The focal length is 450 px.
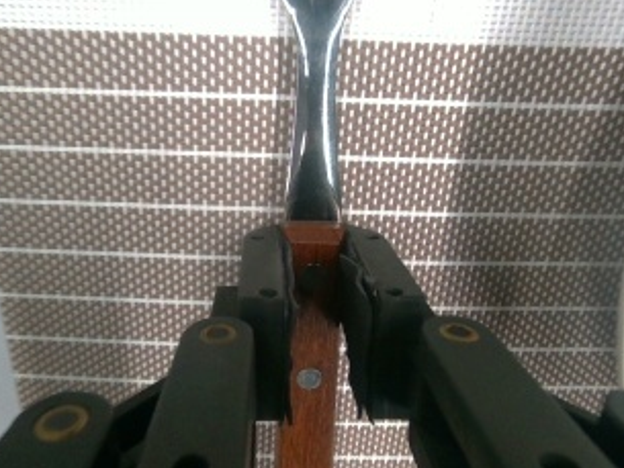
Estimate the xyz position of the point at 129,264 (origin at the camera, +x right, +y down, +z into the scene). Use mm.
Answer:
(-46, 8, 109)

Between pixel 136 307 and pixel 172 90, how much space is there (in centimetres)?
5.6

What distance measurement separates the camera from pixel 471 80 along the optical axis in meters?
0.100

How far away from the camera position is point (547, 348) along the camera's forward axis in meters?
0.127

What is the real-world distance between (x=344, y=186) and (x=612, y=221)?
0.228ft

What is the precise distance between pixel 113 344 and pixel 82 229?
34 mm

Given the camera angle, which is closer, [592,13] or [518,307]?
[592,13]

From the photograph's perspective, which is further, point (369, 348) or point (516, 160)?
point (516, 160)

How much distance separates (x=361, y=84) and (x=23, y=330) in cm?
10.7

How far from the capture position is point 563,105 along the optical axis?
4.09 inches

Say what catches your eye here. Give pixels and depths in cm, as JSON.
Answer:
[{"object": "striped placemat", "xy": [148, 195], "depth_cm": 10.3}]

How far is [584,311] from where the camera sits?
0.406ft

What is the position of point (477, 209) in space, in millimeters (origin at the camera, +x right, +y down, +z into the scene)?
(40, -6, 111)

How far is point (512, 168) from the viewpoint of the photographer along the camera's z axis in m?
0.108

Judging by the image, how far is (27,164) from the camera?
0.319ft

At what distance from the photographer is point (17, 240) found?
10.4 centimetres

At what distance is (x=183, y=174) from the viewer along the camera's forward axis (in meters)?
0.102

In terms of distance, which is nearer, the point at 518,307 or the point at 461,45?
the point at 461,45
